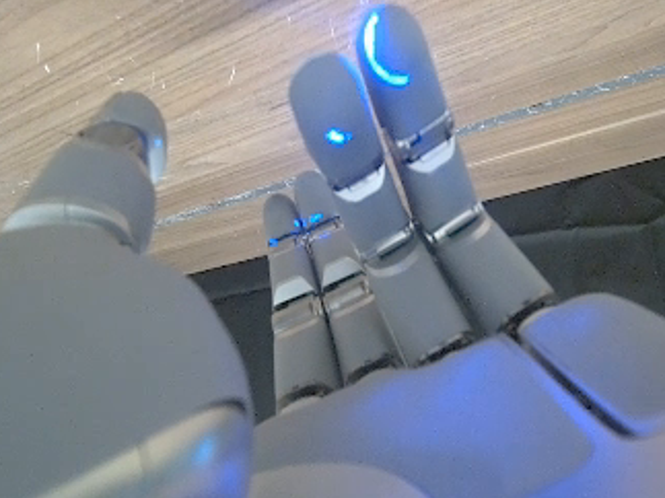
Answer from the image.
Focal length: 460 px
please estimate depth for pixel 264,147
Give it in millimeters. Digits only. 384
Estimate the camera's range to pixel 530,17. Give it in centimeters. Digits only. 26.5
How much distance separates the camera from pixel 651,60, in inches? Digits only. 12.9
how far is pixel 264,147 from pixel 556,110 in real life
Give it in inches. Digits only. 9.8
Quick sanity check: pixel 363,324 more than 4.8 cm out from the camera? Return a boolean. true
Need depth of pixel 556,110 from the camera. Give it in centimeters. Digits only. 38.5
